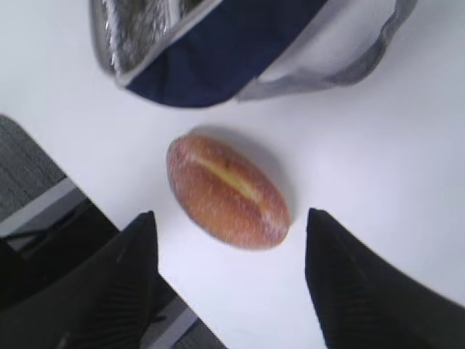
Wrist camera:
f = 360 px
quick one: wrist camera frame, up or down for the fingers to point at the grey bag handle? Up.
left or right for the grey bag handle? Right.
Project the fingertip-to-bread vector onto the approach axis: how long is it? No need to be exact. Approx. 13 cm.
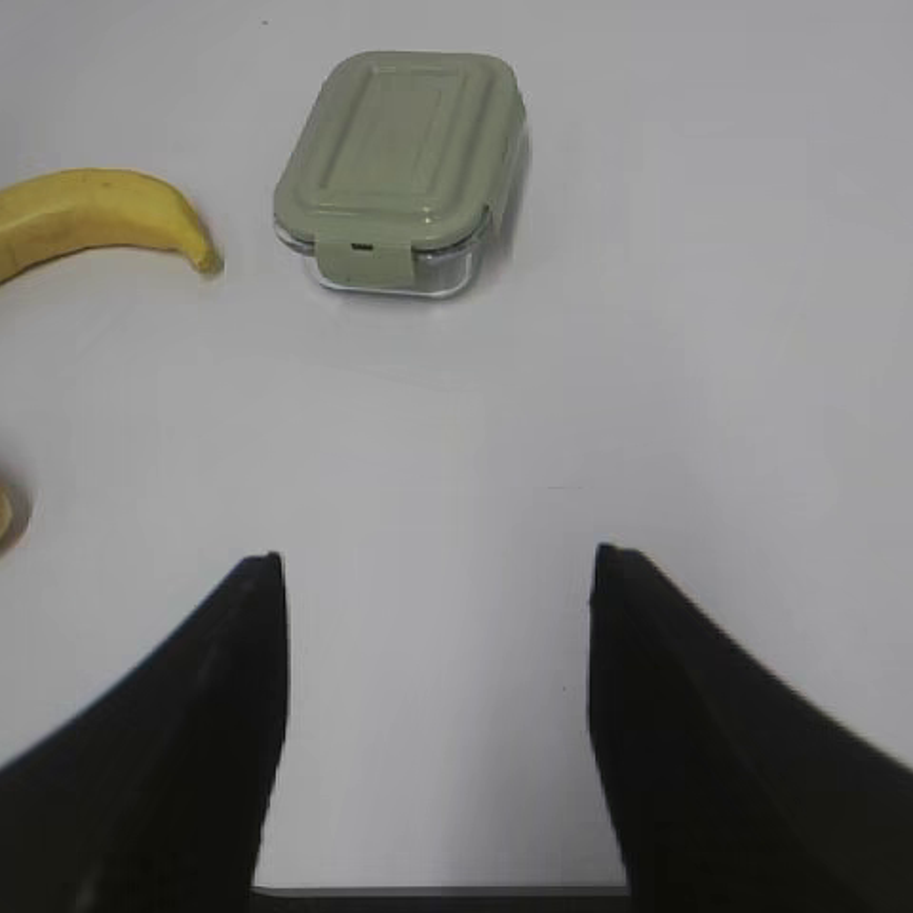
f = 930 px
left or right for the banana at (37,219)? Left.
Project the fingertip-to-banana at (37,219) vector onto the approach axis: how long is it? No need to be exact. Approx. 39 cm.
